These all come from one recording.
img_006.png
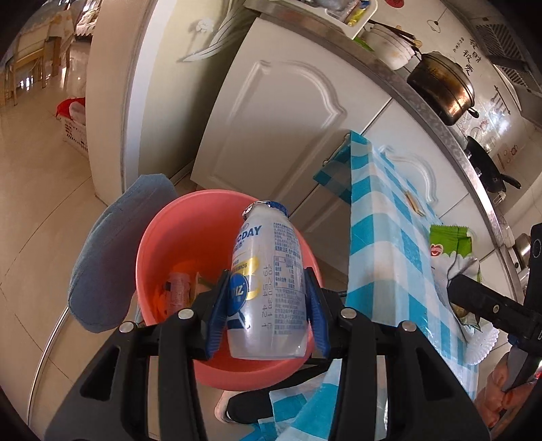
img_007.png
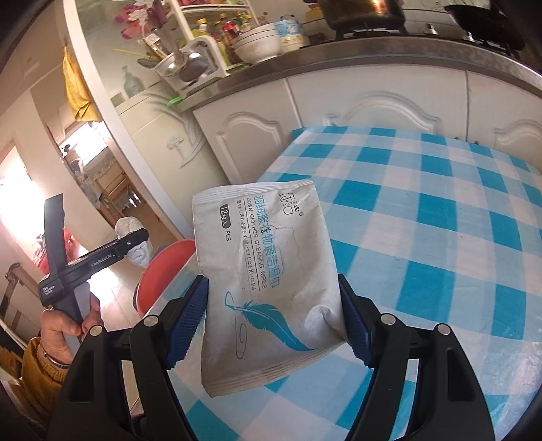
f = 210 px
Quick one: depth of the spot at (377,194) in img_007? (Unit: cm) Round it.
25 centimeters or so.
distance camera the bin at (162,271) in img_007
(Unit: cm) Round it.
Close to 48 centimeters.
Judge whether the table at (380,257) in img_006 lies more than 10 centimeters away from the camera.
yes
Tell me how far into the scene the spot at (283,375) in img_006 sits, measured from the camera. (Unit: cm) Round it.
I'd estimate 15 centimeters.
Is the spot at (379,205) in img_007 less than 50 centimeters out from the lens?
yes
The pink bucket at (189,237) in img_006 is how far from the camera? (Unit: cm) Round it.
It's roughly 28 centimeters from the lens.
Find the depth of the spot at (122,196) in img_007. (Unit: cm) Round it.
It's about 221 centimeters away.
